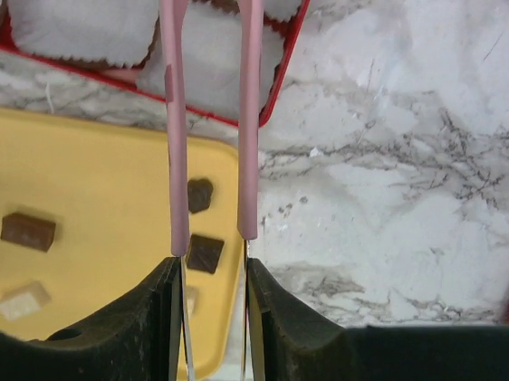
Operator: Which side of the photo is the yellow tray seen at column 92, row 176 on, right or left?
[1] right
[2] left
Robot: 2
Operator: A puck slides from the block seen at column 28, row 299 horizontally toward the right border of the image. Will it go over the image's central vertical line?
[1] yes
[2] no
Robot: 1
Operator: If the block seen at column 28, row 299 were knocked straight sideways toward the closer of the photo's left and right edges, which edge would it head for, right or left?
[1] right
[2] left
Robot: 2
